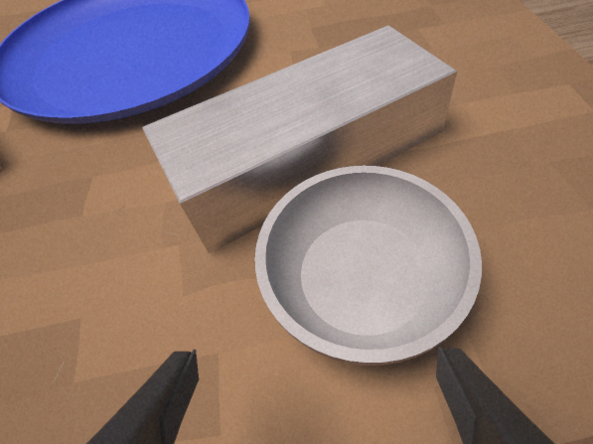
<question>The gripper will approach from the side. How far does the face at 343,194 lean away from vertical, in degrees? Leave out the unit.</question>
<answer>29</answer>
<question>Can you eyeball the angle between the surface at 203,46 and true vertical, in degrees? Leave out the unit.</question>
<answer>90</answer>
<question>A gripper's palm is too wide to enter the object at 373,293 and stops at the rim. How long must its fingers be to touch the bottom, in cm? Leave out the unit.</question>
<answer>2</answer>
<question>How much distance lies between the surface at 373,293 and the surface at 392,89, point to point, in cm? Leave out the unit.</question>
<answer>10</answer>
